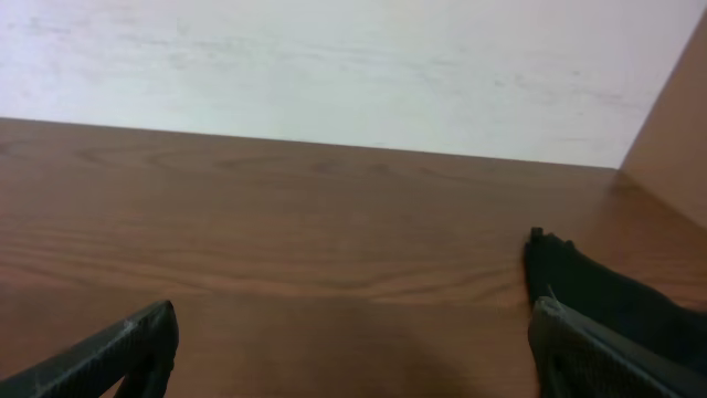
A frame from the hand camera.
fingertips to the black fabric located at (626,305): 381 millimetres
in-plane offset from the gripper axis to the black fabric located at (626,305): 272 millimetres to the right; 172 millimetres down
